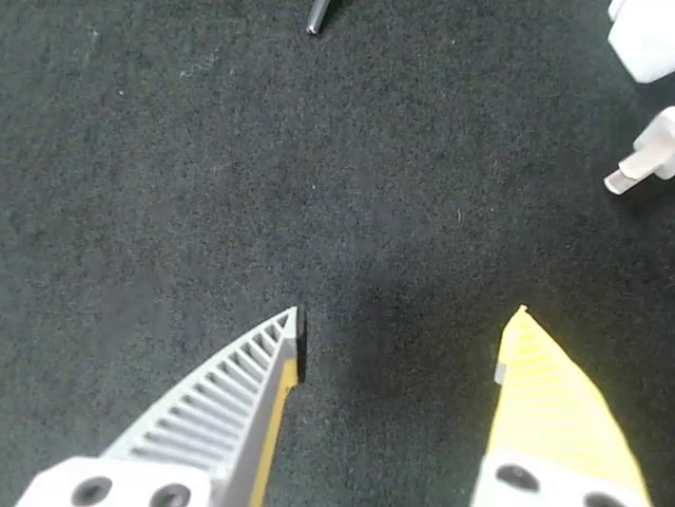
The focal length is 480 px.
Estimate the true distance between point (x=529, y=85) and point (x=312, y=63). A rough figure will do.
3 inches
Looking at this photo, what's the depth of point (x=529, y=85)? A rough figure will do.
6 inches
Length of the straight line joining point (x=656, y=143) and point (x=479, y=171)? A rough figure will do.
2 inches
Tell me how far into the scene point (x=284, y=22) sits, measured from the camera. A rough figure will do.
6 inches
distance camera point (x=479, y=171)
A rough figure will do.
6 inches
